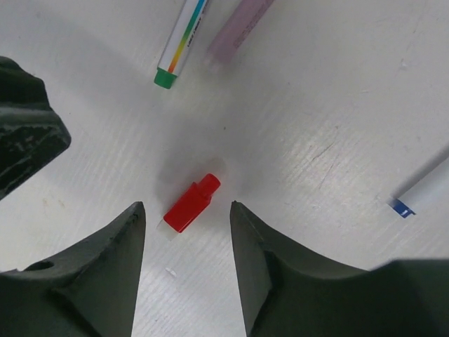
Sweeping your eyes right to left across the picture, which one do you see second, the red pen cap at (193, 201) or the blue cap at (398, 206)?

The red pen cap.

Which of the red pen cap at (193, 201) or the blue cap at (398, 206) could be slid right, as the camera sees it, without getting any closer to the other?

The blue cap.

